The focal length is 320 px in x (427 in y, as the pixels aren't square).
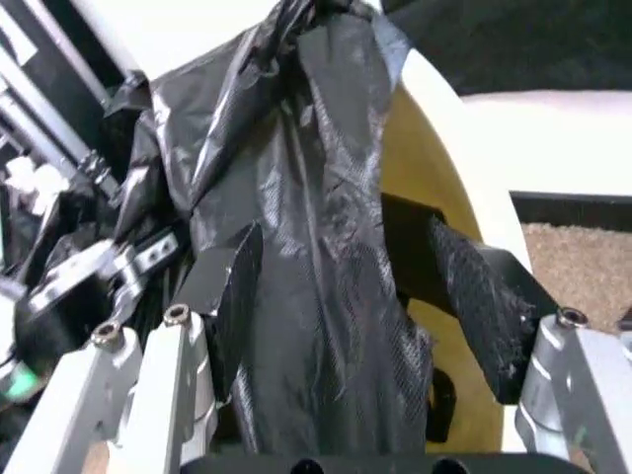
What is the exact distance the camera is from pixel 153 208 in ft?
0.737

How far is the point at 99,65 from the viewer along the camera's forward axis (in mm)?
1052

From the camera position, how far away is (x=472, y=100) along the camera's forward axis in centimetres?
43.8

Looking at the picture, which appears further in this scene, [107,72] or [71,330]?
[107,72]

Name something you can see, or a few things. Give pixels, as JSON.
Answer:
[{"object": "bag", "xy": [316, 227]}]

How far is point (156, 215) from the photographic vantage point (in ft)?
0.747

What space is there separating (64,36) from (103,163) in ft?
0.980

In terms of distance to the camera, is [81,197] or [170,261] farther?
[81,197]

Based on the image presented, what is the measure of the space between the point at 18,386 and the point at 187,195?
14.0 cm

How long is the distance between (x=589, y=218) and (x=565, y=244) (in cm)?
4.0

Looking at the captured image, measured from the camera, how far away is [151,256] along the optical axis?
8.60 inches

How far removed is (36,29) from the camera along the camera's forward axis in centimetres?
91.0

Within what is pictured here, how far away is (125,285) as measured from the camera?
20.4cm

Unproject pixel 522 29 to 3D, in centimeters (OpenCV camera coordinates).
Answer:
(22.7, -17.1, 34.0)

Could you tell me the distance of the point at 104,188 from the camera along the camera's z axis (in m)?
1.078

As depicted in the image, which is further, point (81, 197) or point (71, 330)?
point (81, 197)

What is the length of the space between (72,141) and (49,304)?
1.073m

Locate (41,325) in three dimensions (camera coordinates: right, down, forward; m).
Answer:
(-0.151, 0.035, 0.178)
